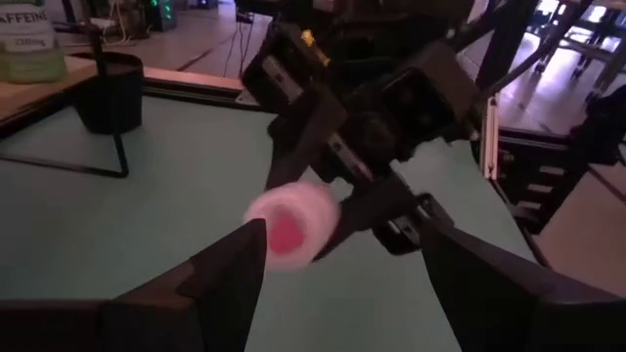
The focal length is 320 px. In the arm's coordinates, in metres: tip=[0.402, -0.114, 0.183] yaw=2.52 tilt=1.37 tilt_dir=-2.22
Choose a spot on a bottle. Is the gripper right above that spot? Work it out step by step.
Bottle: at (31, 54)
Spot straight below the gripper: below the image
Offset right in the image: about -0.248 m
Offset up in the image: about 0.191 m
Image right, in the arm's axes = (cos(yaw), sin(yaw)) = (cos(2.52), sin(2.52)) = (-0.813, 0.582)
Image up, in the arm's axes = (-sin(yaw), cos(yaw)) = (-0.582, -0.813)
Move = offset right * image right + offset up * image up = -0.248 * (-0.813, 0.582) + 0.191 * (-0.582, -0.813) = (0.090, -0.300) m
Target = tip + move = (0.402, -0.114) + (0.090, -0.300) = (0.492, -0.414) m
Distance to move = sqrt(0.090^2 + (-0.300)^2) = 0.313 m
Lined up (within 0.02 m)? 0.313 >= 0.02, so no
